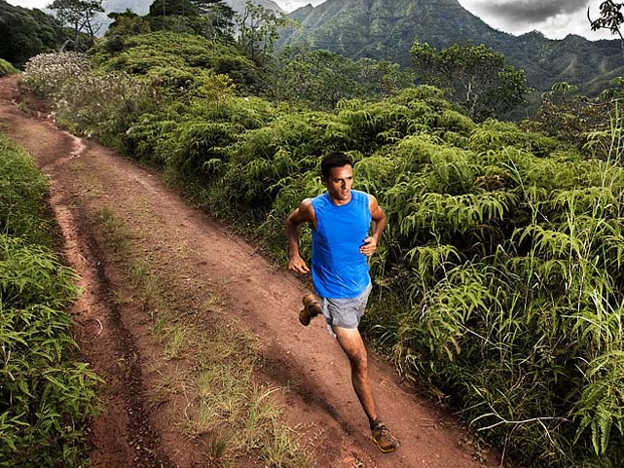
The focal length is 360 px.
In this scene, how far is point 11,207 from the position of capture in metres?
5.32

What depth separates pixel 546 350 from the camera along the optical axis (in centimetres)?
315

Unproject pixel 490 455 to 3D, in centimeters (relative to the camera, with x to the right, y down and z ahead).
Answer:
(137, 170, 296)

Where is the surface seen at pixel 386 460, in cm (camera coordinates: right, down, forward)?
(56, 169, 286)

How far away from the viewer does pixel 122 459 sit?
2640 mm

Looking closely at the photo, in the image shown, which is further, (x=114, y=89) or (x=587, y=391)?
(x=114, y=89)

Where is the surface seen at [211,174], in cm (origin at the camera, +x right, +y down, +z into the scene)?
(-219, -131, 780)

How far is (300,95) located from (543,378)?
24.2 meters

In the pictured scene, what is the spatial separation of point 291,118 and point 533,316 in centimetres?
612

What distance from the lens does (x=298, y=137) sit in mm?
7140

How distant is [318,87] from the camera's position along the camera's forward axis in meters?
28.4

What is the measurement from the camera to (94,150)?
423 inches

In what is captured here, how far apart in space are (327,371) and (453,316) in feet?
4.22

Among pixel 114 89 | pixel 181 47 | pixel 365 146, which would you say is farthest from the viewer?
pixel 181 47

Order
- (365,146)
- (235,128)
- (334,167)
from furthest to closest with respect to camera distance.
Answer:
(235,128) → (365,146) → (334,167)

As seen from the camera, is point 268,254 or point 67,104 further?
point 67,104

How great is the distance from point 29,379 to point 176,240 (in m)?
3.26

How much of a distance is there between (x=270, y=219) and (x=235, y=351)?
2.77 m

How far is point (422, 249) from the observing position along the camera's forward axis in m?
3.88

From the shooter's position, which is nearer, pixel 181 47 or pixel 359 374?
pixel 359 374

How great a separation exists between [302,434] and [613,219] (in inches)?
135

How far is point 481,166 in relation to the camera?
4835 mm

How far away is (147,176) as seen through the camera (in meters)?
8.80
